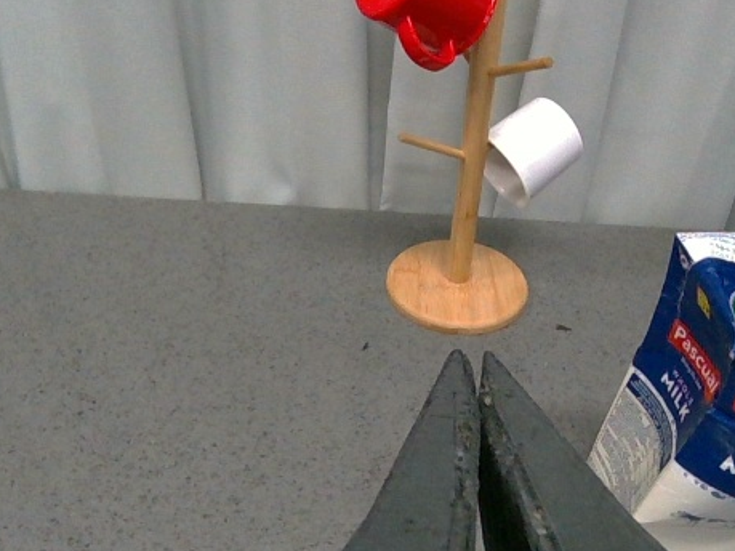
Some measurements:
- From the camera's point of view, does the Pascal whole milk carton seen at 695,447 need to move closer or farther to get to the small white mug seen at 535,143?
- Farther
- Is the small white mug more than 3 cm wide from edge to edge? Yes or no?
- Yes
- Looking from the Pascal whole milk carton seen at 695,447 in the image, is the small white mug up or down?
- Up
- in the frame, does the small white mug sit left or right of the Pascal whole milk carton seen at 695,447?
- Left
